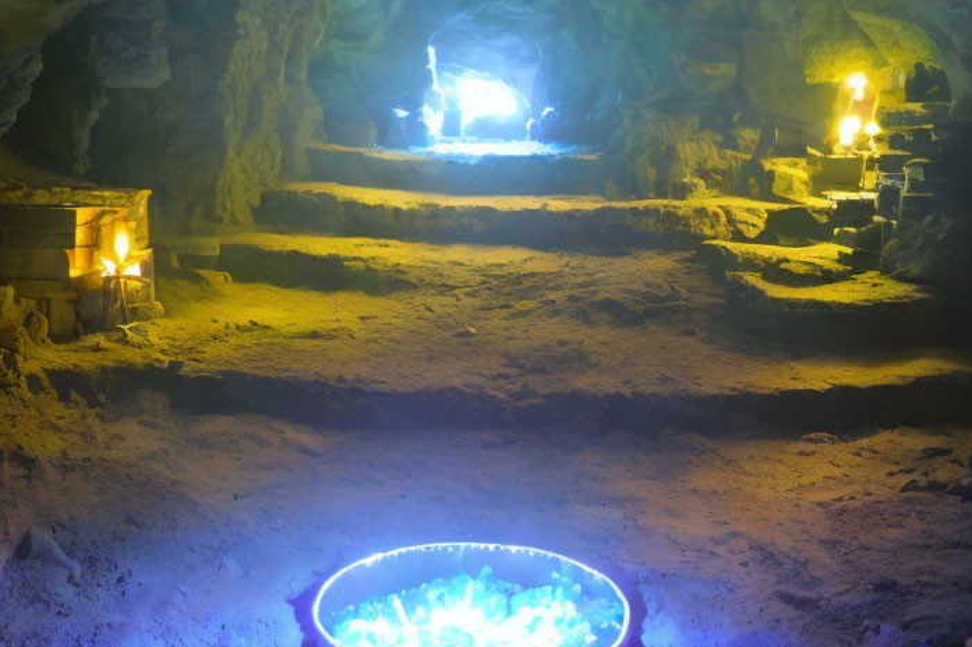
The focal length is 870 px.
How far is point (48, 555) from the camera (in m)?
4.039
